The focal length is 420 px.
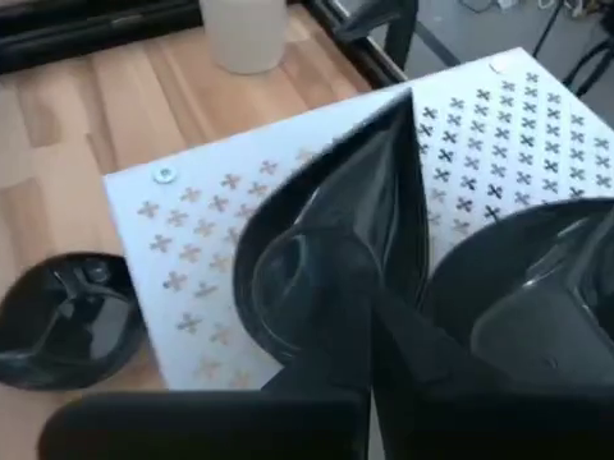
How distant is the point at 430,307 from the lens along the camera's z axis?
0.431ft

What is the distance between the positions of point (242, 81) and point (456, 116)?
257 millimetres

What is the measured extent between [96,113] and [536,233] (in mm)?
355

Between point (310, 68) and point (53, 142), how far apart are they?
0.23 m

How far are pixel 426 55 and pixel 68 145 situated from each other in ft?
5.82

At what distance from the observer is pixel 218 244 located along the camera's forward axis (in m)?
0.14

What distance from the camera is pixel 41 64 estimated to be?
386mm

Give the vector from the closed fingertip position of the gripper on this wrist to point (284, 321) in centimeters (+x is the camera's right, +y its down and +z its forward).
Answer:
(-2.3, 0.7, 1.3)

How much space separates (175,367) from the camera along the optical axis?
12.4 centimetres

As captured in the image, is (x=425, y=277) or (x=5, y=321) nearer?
(x=425, y=277)

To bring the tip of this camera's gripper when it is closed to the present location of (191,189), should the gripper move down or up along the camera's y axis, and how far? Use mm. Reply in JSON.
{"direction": "up", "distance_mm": 34}

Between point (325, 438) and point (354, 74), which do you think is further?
point (354, 74)

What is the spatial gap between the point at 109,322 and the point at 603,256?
24.4 cm

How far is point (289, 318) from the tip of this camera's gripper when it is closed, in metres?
0.03

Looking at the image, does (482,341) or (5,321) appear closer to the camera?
(482,341)

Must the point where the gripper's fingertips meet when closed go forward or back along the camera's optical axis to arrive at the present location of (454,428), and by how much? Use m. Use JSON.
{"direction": "back", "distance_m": 0.058}

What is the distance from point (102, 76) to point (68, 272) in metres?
0.21

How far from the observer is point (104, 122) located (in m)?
0.36

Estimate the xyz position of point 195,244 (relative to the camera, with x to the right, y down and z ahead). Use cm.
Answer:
(-3.8, 0.5, 14.5)

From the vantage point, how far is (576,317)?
0.12 metres

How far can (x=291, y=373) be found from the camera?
6.1cm

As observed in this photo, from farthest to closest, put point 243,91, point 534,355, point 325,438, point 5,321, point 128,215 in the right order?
point 243,91, point 5,321, point 128,215, point 534,355, point 325,438

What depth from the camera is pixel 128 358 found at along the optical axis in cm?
24.0

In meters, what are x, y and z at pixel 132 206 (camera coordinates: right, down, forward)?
(-0.062, -0.008, 0.152)

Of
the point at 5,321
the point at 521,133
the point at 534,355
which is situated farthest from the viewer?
the point at 5,321

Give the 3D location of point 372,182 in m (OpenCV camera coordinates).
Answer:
(0.021, -0.015, 0.132)

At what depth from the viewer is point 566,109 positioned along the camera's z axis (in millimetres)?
188
